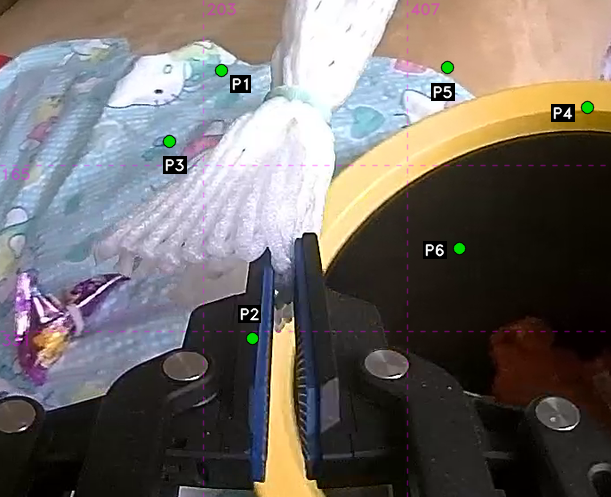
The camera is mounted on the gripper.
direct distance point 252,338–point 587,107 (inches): 9.5
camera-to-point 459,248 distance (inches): 12.8
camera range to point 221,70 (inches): 17.9
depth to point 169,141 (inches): 15.6
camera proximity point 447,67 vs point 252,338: point 252,338
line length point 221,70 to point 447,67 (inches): 7.6
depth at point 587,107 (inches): 10.0
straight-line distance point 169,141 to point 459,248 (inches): 8.8
